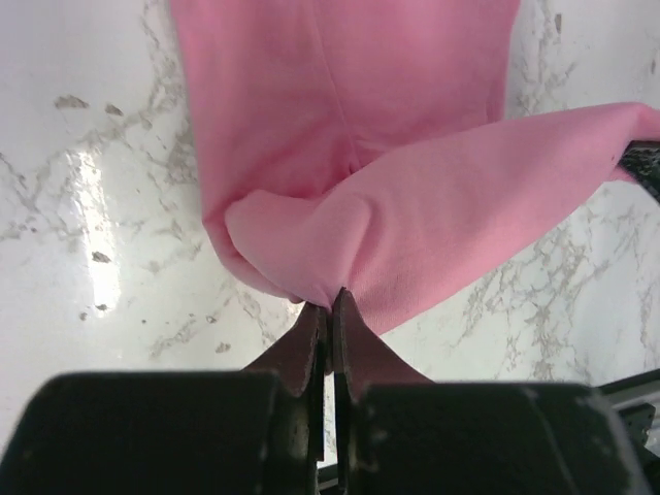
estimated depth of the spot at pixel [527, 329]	41.5 cm
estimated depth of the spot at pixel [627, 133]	20.0 cm
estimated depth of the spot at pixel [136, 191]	24.9 cm
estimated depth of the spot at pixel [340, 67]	26.5 cm
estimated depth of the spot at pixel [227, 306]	29.1 cm
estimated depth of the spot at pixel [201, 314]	28.6 cm
